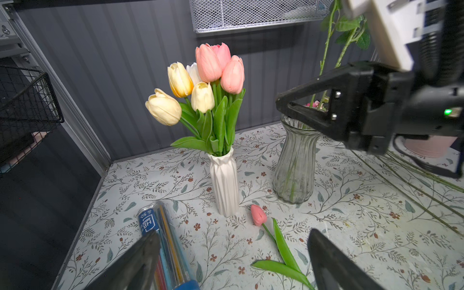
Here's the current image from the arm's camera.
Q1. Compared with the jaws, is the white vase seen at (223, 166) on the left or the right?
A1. Left

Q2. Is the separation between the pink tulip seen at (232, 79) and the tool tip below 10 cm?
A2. No

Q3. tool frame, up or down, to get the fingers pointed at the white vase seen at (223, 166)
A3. Down

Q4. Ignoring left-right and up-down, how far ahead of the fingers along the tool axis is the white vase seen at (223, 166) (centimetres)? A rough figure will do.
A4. Approximately 20 cm

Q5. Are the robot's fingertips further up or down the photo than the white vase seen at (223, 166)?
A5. Down

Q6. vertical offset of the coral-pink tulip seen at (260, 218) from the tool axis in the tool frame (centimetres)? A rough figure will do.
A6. Down by 21 cm

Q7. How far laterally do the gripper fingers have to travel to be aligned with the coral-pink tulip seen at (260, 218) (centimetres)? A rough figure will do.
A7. Right by 6 cm

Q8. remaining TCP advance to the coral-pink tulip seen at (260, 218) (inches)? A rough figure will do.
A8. Approximately 8 in

